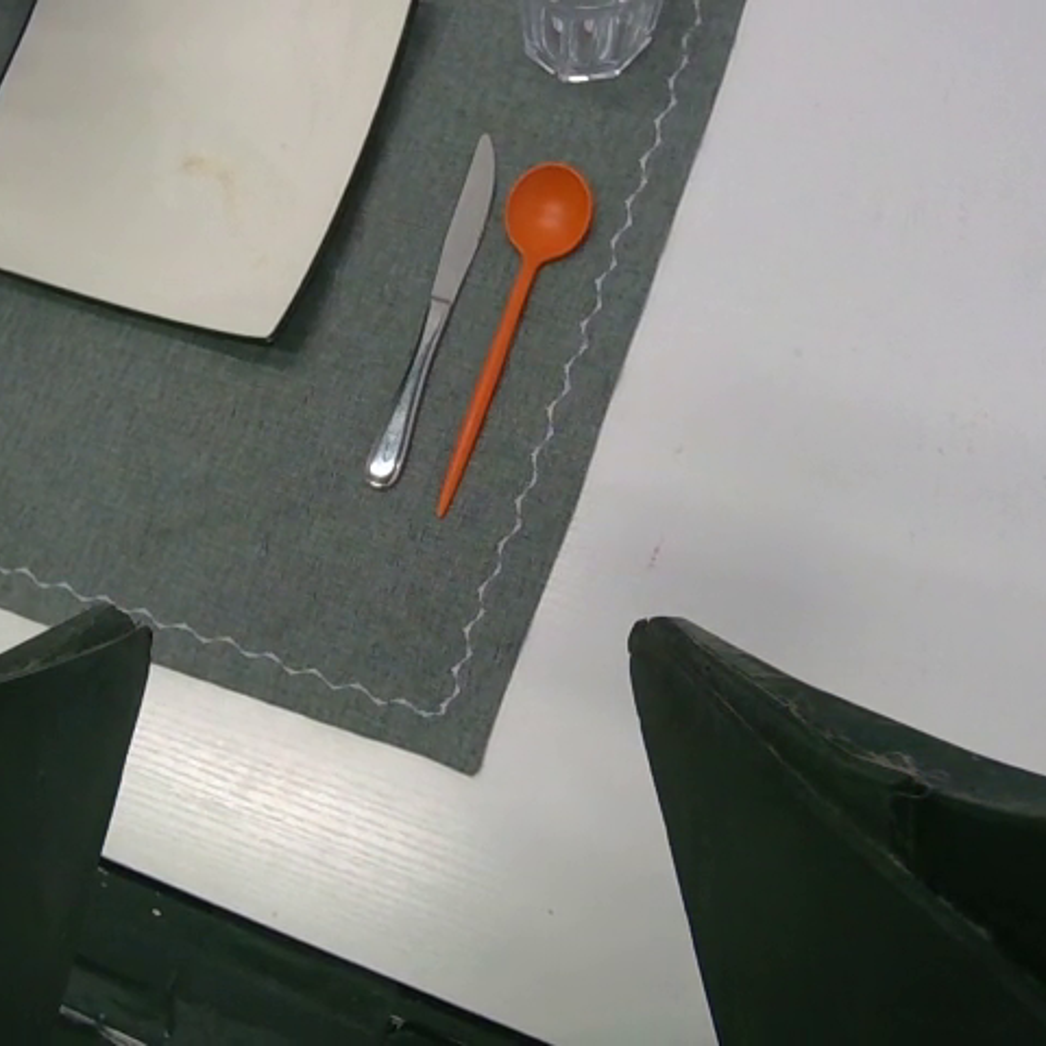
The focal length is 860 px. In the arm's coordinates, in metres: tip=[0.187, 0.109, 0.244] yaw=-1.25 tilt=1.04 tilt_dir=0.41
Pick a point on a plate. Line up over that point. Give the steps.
Plate: pixel (160, 157)
Where the gripper would land: (474, 643)
Offset right in the picture ≈ -0.162 m
Offset up in the picture ≈ 0.249 m
Picture right, in the arm's axes = (cos(yaw), sin(yaw)) = (cos(-1.25), sin(-1.25)) = (0.315, -0.949)
Picture up, in the arm's axes = (-sin(yaw), cos(yaw)) = (0.949, 0.315)
Move = offset right × picture right + offset up × picture up = -0.162 × (0.315, -0.949) + 0.249 × (0.949, 0.315) = (0.185, 0.232) m
New position = tip + move = (0.187, 0.109) + (0.185, 0.232) = (0.372, 0.341) m
Length of the move = √(0.185² + 0.232²) = 0.297 m
Already lined up (within 0.02 m)? 0.297 ≥ 0.02, so no
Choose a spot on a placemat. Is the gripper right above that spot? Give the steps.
Placemat: pixel (20, 445)
Where the gripper would land: (474, 643)
Offset right in the picture ≈ -0.231 m
Offset up in the picture ≈ 0.098 m
Picture right, in the arm's axes = (cos(yaw), sin(yaw)) = (cos(-1.25), sin(-1.25)) = (0.315, -0.949)
Picture up, in the arm's axes = (-sin(yaw), cos(yaw)) = (0.949, 0.315)
Move = offset right × picture right + offset up × picture up = -0.231 × (0.315, -0.949) + 0.098 × (0.949, 0.315) = (0.020, 0.250) m
New position = tip + move = (0.187, 0.109) + (0.020, 0.250) = (0.207, 0.359) m
Length of the move = √(0.020² + 0.250²) = 0.251 m
Lined up (within 0.02 m)? 0.251 ≥ 0.02, so no
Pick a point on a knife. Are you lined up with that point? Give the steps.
Knife: pixel (476, 201)
Where the gripper would land: (474, 643)
Offset right in the picture ≈ 0.003 m
Offset up in the picture ≈ 0.214 m
Picture right, in the arm's axes = (cos(yaw), sin(yaw)) = (cos(-1.25), sin(-1.25)) = (0.315, -0.949)
Picture up, in the arm's axes = (-sin(yaw), cos(yaw)) = (0.949, 0.315)
Move = offset right × picture right + offset up × picture up = 0.003 × (0.315, -0.949) + 0.214 × (0.949, 0.315) = (0.204, 0.065) m
New position = tip + move = (0.187, 0.109) + (0.204, 0.065) = (0.391, 0.174) m
Length of the move = √(0.204² + 0.065²) = 0.214 m
Lined up (within 0.02 m)? 0.214 ≥ 0.02, so no
